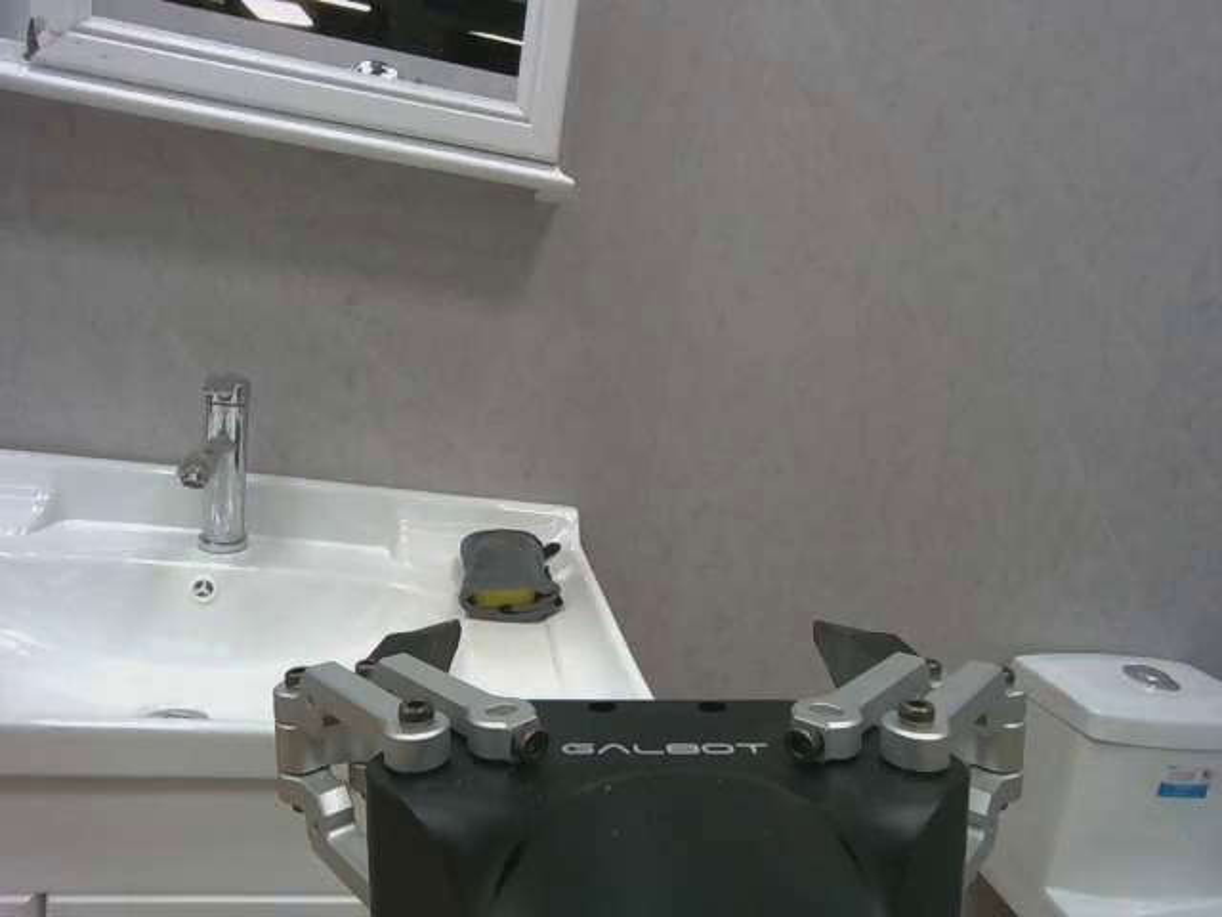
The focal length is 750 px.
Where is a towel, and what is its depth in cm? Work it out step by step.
Pixel: (510, 575)
Edges: (461, 575), (550, 575)
Apparent size = 550 − 461 = 89 px
Physical size ≈ 9.2 cm
Distance from the camera = focal length × physical size / apparent size = 750 × 9.2 / 89 = 77.5 cm
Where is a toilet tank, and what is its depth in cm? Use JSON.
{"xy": [1127, 767], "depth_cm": 98.1}
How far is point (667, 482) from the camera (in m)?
0.978
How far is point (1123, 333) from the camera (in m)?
1.033
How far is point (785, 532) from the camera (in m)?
1.021
